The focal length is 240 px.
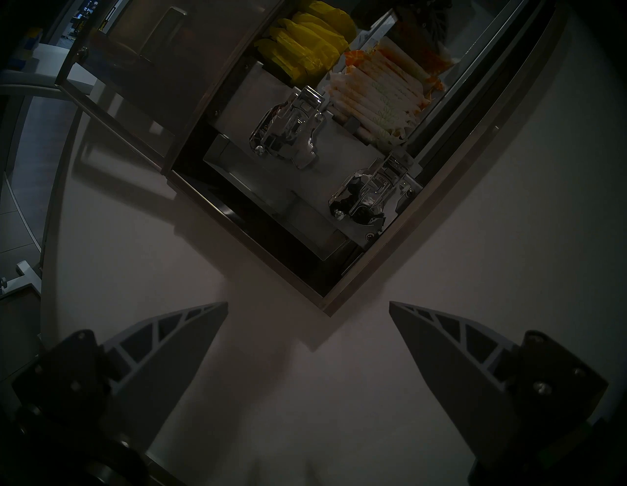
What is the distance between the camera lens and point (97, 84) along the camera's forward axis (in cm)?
35.9

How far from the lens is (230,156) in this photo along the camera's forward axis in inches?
12.17

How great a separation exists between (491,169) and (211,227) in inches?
16.29

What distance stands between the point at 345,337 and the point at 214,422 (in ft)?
1.22

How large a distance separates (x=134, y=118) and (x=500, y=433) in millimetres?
535

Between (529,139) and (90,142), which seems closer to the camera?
(529,139)

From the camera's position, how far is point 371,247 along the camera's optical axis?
0.28 metres

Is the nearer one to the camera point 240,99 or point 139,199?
point 240,99

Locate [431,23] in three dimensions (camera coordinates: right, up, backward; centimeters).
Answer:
(12.7, 22.8, -20.0)

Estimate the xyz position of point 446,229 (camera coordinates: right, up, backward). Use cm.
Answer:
(18.6, 1.6, -31.1)

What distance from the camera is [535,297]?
0.30 metres

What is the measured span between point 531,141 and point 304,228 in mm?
334

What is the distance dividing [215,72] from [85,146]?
34.4cm

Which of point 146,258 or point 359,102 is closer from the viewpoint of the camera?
point 359,102

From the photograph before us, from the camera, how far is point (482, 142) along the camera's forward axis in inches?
10.75

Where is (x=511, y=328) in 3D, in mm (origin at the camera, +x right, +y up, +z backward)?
(313, -135, -319)

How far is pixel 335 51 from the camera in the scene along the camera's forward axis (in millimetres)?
258

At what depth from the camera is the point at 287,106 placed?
0.876ft

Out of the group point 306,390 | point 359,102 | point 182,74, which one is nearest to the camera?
point 359,102

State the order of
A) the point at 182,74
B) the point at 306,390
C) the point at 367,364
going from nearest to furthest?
the point at 182,74, the point at 367,364, the point at 306,390

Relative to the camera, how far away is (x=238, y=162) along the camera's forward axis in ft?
1.01

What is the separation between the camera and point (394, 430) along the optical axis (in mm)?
393

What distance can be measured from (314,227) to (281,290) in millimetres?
125
